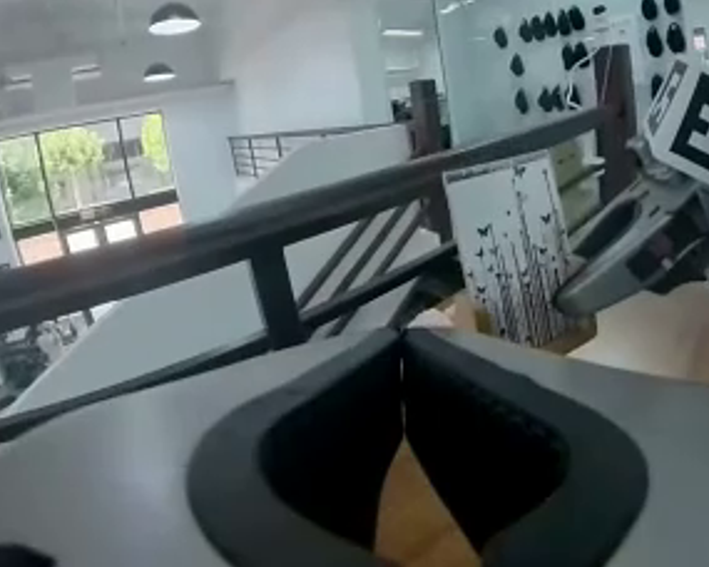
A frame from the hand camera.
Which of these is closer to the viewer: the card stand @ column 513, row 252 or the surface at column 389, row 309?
The card stand @ column 513, row 252, I think.
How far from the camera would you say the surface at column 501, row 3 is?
About 3.04m.
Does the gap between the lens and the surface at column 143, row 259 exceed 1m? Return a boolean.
False
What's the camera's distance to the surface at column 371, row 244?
It's about 2.49m away.
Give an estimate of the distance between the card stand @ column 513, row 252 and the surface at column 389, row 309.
Just about 2.45m.
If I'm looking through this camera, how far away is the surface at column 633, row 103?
It's 1.27m away.
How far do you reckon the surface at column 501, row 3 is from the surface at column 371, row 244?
Roughly 3.08m in a straight line.
